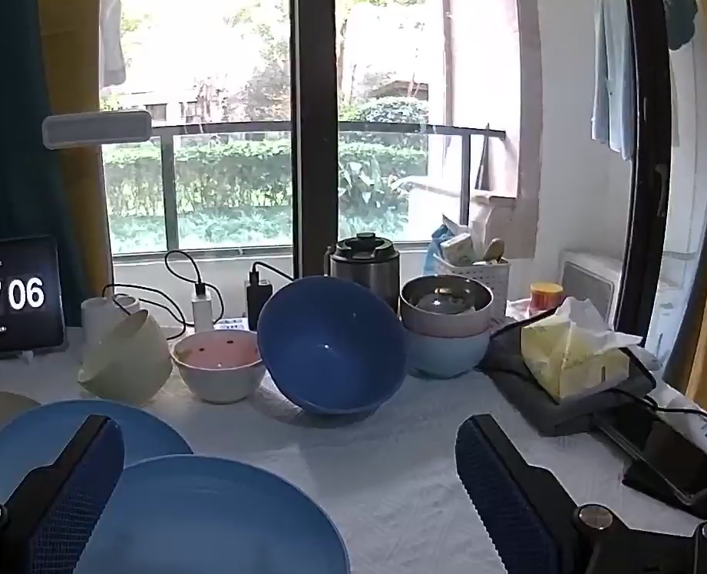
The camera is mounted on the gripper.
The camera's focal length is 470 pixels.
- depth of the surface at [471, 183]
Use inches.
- 97.2 inches
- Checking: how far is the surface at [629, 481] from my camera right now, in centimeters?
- 36.1 centimeters
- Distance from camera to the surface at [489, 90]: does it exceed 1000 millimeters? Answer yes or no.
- yes
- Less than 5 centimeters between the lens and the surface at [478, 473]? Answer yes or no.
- no
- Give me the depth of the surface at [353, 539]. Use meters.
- 0.329 meters
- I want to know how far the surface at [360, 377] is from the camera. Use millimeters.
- 528 millimeters
